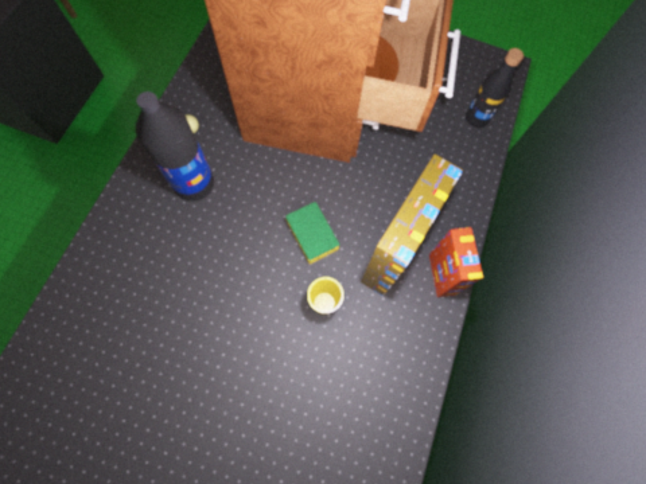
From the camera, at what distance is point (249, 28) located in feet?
2.325

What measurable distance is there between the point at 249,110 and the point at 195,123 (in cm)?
17.1

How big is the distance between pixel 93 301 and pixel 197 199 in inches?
11.11

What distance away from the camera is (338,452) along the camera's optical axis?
0.875 m

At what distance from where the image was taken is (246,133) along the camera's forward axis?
102.8cm

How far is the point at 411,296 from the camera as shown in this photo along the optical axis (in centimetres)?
96.4

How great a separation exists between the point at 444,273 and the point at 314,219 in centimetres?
29.1

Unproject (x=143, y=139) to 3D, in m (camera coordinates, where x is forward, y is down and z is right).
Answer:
(0.790, -0.174, -0.300)

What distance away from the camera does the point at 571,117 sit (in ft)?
3.518

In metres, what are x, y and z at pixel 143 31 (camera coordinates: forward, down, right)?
(2.085, -0.947, -0.804)

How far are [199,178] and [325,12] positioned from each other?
1.434 ft

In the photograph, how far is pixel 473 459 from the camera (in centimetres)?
97.8

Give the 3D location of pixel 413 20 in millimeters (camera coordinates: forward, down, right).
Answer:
(917, -457, 188)

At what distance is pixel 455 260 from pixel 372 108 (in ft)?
1.066

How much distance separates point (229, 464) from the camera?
867 millimetres

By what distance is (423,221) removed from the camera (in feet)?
2.408

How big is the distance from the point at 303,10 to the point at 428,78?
26.1cm

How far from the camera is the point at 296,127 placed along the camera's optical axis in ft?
3.133
